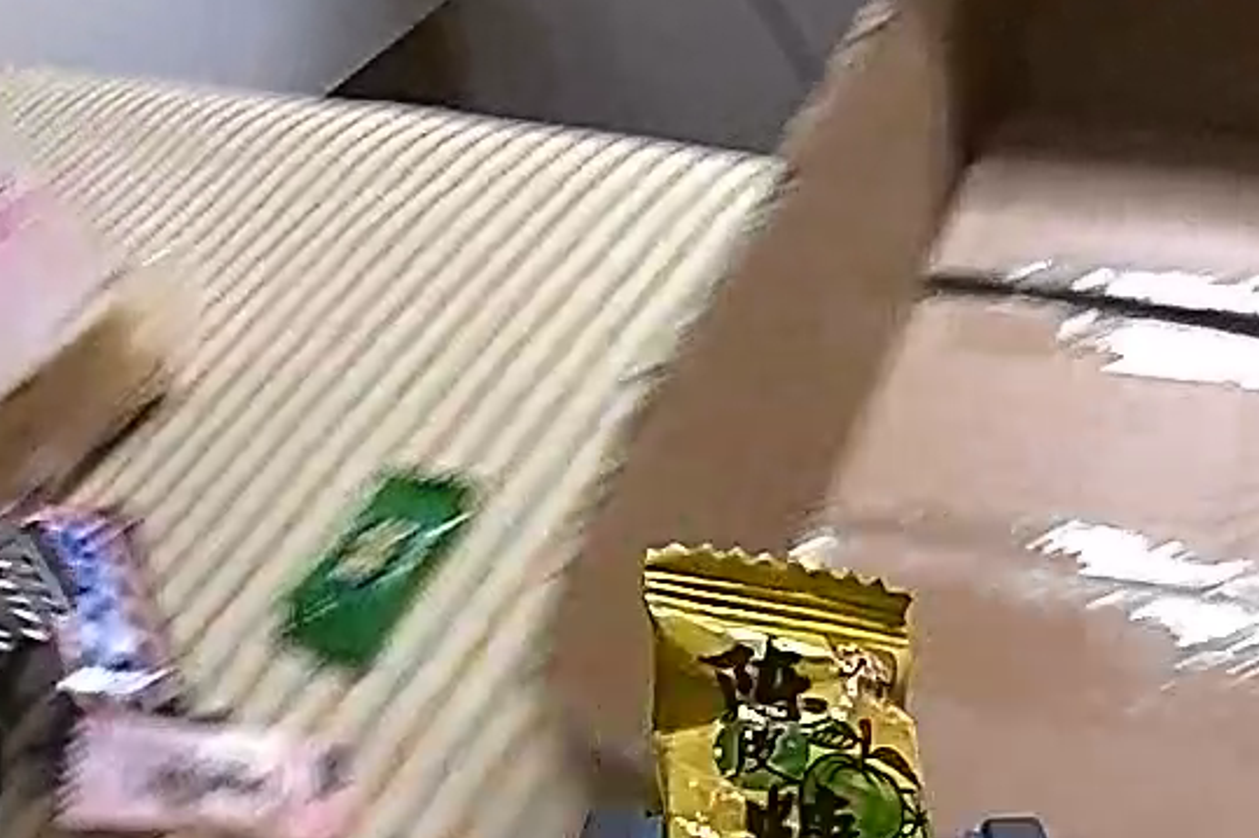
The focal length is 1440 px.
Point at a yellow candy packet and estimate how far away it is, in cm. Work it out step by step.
Pixel: (790, 818)
Opposite edges: (660, 805), (928, 796)
Apparent size = √((928 − 660)² + (805 − 796)²) = 268 px
True size ≈ 2.4 cm
Distance from the camera = focal length × true size ÷ apparent size = 1440 × 2.4 ÷ 268 = 12.9 cm
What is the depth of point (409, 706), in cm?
25.3
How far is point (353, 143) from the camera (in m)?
0.396
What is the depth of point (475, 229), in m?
0.357
